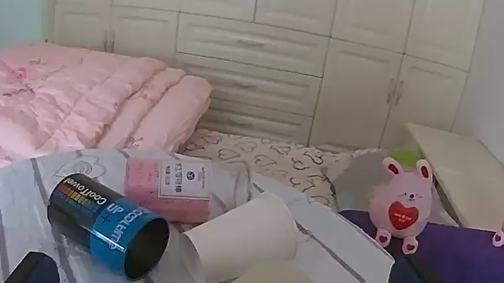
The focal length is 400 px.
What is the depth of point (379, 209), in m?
0.68
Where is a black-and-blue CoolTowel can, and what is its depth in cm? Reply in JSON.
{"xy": [117, 230], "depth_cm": 31.9}
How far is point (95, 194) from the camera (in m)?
0.35
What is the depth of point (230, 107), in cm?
209.6
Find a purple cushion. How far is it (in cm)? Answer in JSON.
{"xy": [465, 259], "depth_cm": 63.8}
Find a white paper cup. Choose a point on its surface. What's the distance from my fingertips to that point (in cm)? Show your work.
Where the fingertips would meet: pixel (225, 254), depth ≈ 12.9 cm
White paper cup: pixel (252, 233), depth ≈ 34.2 cm
Ahead = object depth - fingertip depth = 34.2 - 12.9 = 21.3 cm
Right of the fingertips ≈ 2.6 cm
Down from the fingertips ≈ 4.1 cm
Straight-line distance = √(ahead² + right² + down²) = √(21.3² + 2.6² + 4.1²) = 21.8 cm
